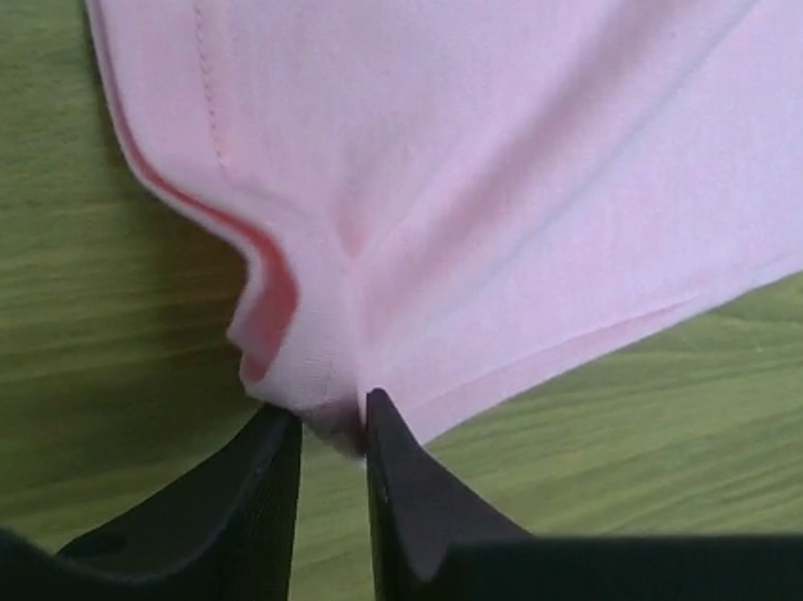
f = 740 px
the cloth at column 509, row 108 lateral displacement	Right by 1.5 in
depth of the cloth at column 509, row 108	6.4 in
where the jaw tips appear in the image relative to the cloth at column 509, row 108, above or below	Below
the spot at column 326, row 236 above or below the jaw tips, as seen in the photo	Above
